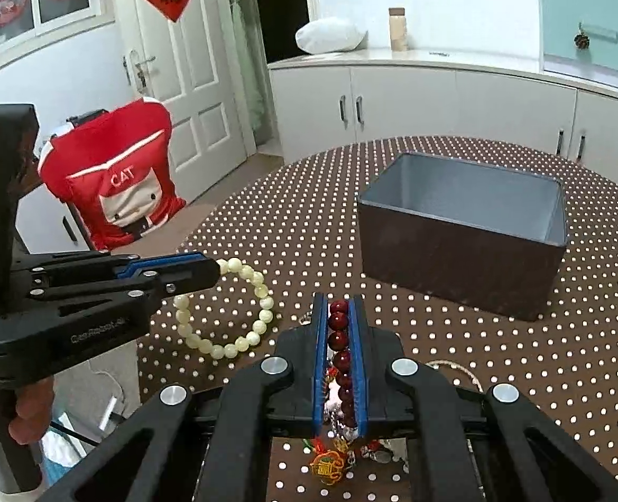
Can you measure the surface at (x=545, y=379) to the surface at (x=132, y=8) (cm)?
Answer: 199.0 centimeters
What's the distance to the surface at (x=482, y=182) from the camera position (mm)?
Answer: 238 millimeters
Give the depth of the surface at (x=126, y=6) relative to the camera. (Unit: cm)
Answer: 112.4 centimeters
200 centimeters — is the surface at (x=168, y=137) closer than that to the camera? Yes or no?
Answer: Yes
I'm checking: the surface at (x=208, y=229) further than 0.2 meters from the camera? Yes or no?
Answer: Yes
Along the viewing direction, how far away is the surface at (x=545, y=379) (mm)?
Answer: 148 millimeters
